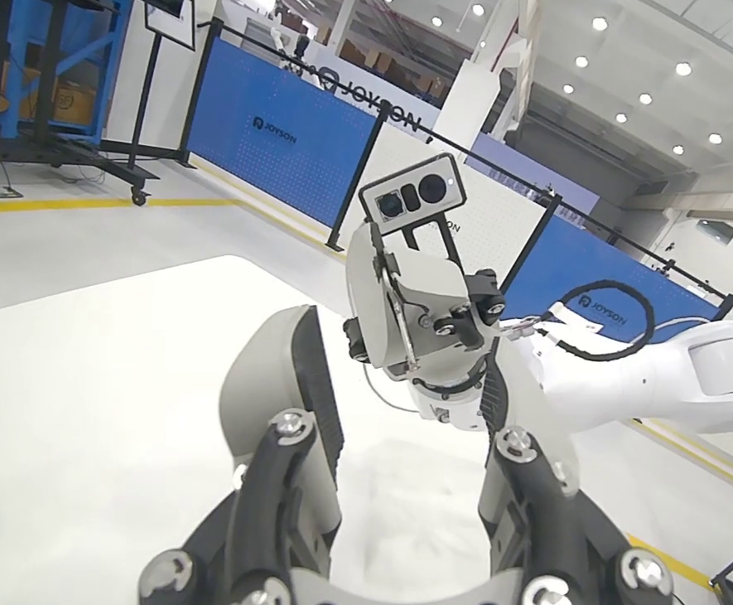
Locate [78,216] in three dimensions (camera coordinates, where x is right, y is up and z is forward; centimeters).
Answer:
(-145.4, 42.9, 216.8)

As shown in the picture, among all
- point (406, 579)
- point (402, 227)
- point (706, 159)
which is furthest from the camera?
point (706, 159)

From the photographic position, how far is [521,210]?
312.2 centimetres

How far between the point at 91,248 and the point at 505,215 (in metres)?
2.71

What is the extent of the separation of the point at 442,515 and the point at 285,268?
102.86 inches

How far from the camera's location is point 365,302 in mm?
175

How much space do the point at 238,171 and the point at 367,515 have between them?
3948mm

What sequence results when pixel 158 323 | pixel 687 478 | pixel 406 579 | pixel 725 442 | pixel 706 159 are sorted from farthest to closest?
1. pixel 706 159
2. pixel 725 442
3. pixel 687 478
4. pixel 158 323
5. pixel 406 579

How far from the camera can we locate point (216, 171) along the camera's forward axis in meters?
4.01

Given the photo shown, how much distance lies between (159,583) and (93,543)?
0.842 feet

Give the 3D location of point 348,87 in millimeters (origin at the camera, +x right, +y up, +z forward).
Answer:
(-139, 1717, 3381)

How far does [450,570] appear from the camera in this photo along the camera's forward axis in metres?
0.34

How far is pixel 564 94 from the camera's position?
5884 mm

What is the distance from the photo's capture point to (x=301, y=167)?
3.69 m

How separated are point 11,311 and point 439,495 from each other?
0.47m

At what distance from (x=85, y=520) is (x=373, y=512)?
0.23 meters

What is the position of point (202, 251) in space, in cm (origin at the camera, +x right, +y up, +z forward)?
(-95.8, 29.3, 248.0)

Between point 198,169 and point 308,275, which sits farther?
point 198,169

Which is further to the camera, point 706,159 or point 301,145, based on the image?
point 706,159

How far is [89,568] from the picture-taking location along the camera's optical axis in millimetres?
237

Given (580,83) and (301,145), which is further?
(580,83)

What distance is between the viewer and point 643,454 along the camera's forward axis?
2.66 m

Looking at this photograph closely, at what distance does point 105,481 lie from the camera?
11.47 inches
